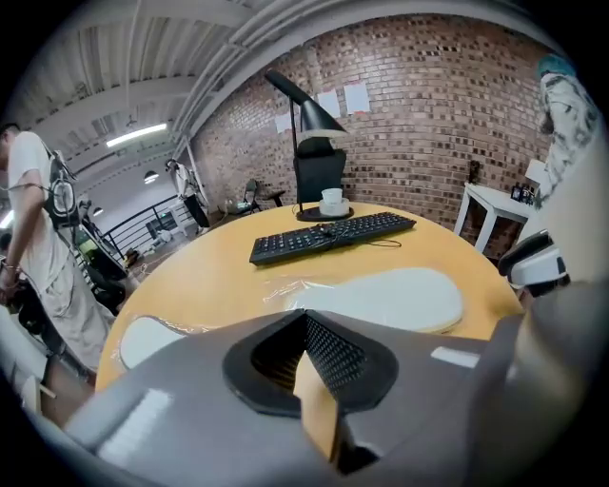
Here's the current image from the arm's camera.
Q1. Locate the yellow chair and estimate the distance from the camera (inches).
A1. Yellow chair not found

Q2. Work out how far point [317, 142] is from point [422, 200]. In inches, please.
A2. About 44.3 inches

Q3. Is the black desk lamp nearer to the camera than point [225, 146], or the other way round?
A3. The black desk lamp

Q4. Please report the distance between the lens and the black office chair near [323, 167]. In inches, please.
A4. About 45.8 inches

